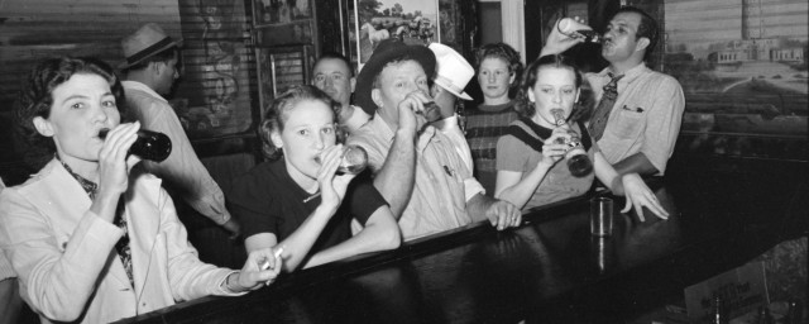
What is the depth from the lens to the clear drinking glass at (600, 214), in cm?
227.3
